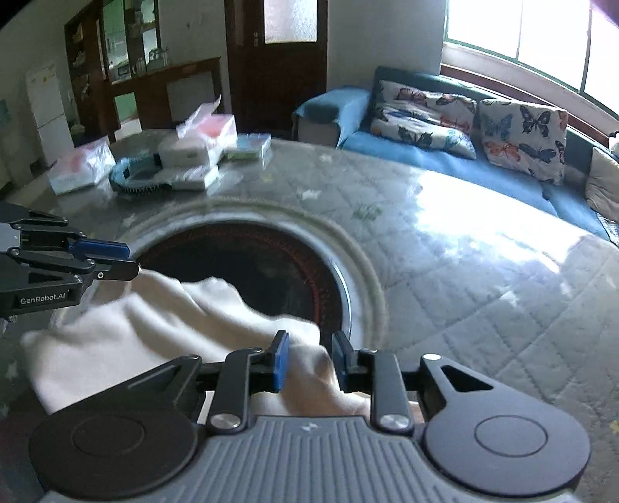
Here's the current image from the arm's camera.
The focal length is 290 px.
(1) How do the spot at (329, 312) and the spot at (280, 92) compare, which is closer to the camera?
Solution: The spot at (329, 312).
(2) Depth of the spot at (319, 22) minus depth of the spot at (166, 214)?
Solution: ~113.7 centimetres.
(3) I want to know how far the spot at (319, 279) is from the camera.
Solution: ~24.8 centimetres.
